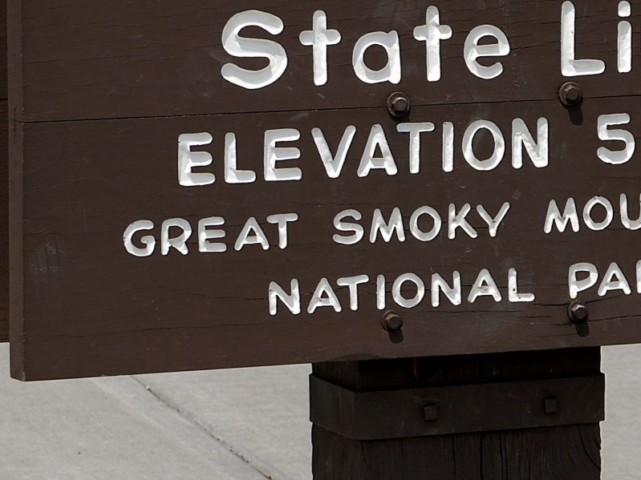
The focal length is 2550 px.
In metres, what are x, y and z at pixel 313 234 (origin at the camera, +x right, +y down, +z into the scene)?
(-0.01, -0.01, 3.14)

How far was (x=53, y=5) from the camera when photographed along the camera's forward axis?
298 centimetres

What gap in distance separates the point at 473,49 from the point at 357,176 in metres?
0.22

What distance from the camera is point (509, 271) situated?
127 inches

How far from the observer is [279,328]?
10.3 feet

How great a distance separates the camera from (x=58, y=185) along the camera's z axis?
9.94 feet

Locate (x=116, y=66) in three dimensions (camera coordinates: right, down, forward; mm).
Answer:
(-242, -207, 3031)

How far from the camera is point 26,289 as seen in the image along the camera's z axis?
305 cm

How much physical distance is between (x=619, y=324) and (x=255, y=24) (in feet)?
2.08

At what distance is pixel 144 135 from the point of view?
3.05m

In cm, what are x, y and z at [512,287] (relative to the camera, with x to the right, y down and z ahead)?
(24, 6, 324)

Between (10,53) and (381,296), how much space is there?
0.56 m

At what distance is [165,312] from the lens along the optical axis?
10.2 feet

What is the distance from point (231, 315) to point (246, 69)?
0.30m

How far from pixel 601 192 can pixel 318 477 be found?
584mm

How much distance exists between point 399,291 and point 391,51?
303 millimetres

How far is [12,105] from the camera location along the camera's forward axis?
302 cm

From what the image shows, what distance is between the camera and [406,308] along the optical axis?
3201mm
